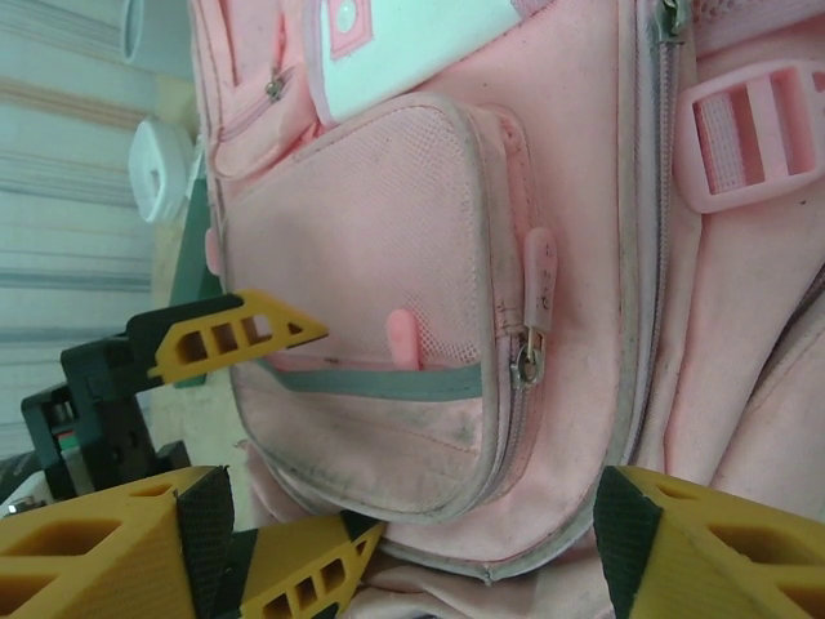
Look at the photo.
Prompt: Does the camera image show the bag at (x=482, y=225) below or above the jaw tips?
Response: Above

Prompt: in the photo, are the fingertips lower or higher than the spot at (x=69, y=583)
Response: Higher

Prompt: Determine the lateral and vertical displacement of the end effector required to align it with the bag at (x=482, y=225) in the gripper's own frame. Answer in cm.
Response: 1.9 centimetres to the right, 2.8 centimetres up

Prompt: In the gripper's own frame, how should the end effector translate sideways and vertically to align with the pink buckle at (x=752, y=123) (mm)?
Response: 84 millimetres to the right, 57 millimetres up

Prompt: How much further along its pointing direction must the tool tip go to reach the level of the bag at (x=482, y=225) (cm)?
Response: Approximately 7.2 centimetres

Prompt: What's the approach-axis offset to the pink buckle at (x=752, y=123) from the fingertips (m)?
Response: Approximately 0.065 metres

